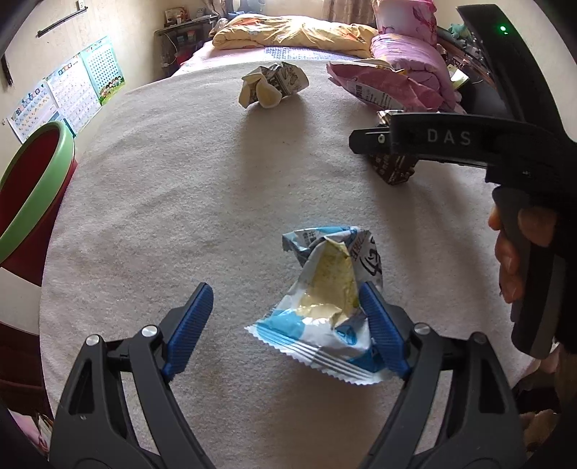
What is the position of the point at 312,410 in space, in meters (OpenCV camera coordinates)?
(0.014, 0.101, 0.090)

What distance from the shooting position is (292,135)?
19.1 cm

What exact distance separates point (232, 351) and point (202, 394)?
34 mm

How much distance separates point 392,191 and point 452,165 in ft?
0.347

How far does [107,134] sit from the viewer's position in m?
0.204

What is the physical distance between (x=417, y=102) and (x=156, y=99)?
0.332m

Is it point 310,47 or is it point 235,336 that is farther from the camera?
point 310,47

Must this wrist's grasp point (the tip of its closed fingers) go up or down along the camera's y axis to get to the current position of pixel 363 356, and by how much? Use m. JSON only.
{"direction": "down", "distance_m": 0.021}

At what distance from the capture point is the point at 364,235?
11.6 centimetres

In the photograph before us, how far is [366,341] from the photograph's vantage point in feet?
0.279

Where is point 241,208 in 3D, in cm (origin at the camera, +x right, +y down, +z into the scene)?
(-3.2, -1.3, 15.1)

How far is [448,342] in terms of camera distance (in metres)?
0.061

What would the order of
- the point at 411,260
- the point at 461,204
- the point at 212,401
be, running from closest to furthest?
the point at 212,401, the point at 411,260, the point at 461,204

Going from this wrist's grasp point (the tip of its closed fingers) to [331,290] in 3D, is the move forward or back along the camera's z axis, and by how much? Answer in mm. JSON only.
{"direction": "back", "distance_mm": 30}

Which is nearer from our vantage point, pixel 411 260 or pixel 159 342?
pixel 159 342

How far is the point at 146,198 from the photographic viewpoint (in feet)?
0.503

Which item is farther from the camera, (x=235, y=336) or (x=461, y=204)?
(x=461, y=204)

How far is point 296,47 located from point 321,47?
0.176m

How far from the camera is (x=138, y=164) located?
0.173 meters

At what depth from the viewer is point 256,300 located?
12.1 cm

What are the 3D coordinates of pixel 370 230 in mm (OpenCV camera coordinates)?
(57, 3, 144)

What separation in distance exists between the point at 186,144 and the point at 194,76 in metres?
0.190

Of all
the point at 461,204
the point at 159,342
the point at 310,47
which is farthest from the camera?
the point at 310,47

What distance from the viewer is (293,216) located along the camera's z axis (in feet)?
0.486

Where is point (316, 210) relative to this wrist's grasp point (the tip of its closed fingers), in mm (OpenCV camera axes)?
(20, -46, 21)

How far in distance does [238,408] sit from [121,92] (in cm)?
229.6

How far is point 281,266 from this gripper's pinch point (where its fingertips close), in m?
0.011
